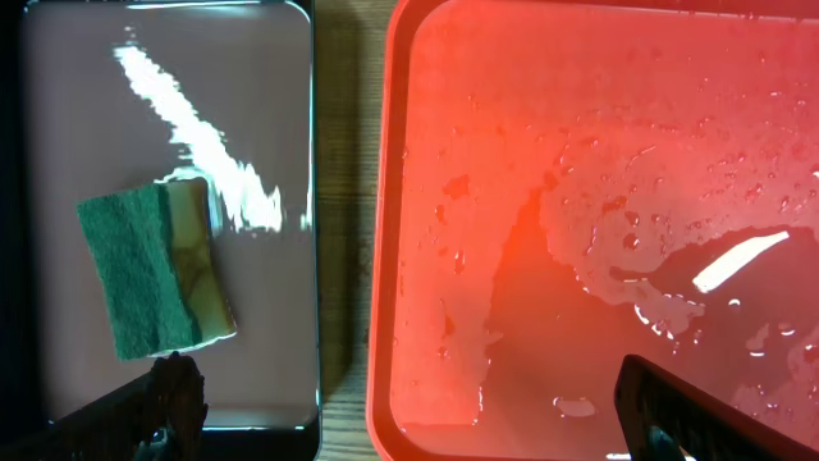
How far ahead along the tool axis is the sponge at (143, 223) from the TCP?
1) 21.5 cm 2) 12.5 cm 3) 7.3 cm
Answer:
2
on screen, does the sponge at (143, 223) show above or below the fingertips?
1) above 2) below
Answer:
1
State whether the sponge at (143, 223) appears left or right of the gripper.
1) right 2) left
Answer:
2
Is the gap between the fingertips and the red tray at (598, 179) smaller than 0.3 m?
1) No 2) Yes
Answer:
2
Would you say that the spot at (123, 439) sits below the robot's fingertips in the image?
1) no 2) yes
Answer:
2
